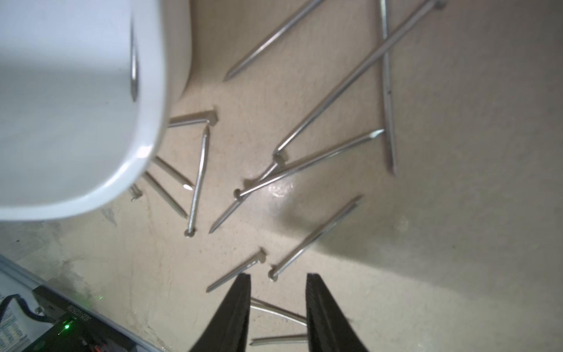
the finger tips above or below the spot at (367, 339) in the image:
Above.
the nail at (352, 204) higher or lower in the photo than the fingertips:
Higher.
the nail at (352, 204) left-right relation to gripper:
Right.
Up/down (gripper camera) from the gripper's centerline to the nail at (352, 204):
Up.
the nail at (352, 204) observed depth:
4 inches.
